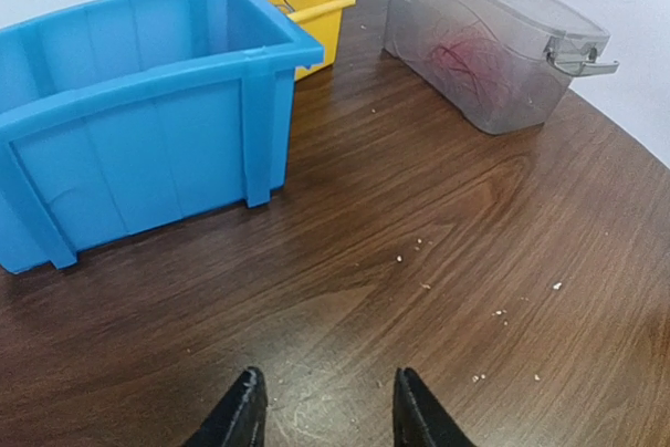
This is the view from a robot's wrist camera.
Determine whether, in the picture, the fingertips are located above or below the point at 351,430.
above
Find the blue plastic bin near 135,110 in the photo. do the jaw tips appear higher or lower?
lower
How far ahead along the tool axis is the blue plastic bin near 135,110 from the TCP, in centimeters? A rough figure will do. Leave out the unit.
10
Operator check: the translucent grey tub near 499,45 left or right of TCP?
right
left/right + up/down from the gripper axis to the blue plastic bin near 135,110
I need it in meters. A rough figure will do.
left by 0.09, up by 0.06
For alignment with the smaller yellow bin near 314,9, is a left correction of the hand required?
yes
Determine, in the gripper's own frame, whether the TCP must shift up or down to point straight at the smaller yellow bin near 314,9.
up
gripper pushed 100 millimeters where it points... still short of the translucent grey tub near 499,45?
yes
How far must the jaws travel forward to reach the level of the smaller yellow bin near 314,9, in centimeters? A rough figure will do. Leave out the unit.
29
